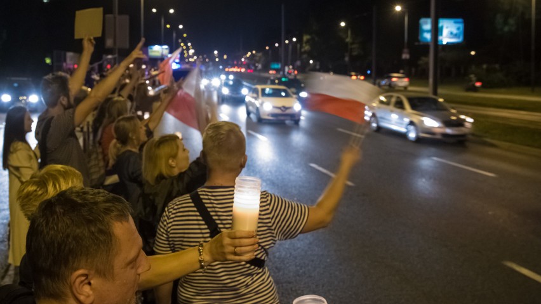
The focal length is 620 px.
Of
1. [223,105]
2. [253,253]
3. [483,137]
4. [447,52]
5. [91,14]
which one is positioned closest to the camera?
[253,253]

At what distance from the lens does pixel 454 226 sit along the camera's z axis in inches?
336

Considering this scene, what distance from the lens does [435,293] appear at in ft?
19.4

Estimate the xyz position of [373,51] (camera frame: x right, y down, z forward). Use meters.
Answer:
(6.78, -6.64, 40.50)

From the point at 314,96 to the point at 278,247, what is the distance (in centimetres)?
268

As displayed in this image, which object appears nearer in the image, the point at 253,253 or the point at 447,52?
the point at 253,253

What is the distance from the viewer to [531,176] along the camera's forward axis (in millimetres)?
12977

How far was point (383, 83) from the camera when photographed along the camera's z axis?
55438mm

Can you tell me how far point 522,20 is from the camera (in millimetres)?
65625

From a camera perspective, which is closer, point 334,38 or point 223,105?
point 223,105

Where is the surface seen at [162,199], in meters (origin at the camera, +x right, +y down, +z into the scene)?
(-0.69, 0.30, 3.90)

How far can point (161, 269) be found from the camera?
2.57 meters

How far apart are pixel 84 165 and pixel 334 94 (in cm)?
221

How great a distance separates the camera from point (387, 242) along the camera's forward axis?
303 inches

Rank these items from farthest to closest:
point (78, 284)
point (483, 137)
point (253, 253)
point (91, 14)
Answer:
point (483, 137)
point (91, 14)
point (253, 253)
point (78, 284)

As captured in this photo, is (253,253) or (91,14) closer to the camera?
(253,253)

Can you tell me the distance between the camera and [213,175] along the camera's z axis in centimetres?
310

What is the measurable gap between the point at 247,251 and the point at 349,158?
1.33 metres

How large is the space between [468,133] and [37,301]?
60.6ft

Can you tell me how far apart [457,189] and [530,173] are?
291 cm

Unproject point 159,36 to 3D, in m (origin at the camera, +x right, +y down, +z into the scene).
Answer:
(-12.87, -13.34, 71.12)

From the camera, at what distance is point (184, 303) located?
10.5ft

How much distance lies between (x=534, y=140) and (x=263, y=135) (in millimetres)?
8489
